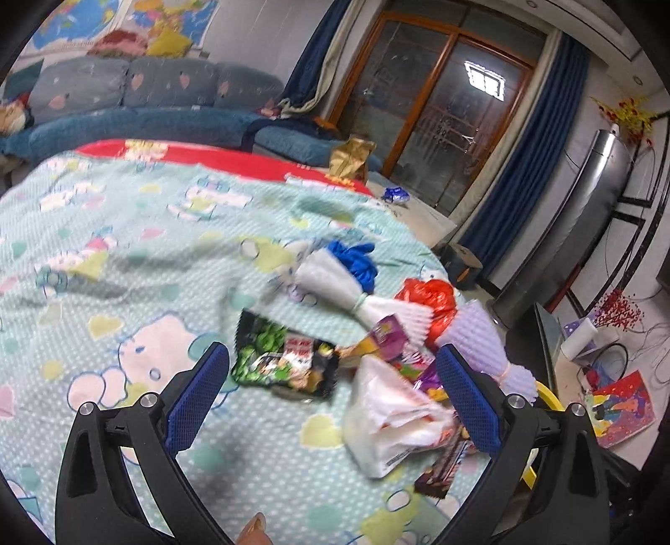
1. camera to the blue sofa seen at (147, 113) longer than camera to the gold paper bag seen at (351, 157)?
yes
2. camera to the blue glove seen at (355, 260) longer than camera to the cartoon-print blanket seen at (126, 251)?
yes
3. camera to the green-and-black snack wrapper seen at (280, 360) longer than camera to the white plastic bag seen at (389, 423)?
yes
4. camera to point (160, 262) longer than camera to the red bag seen at (431, 302)?
no
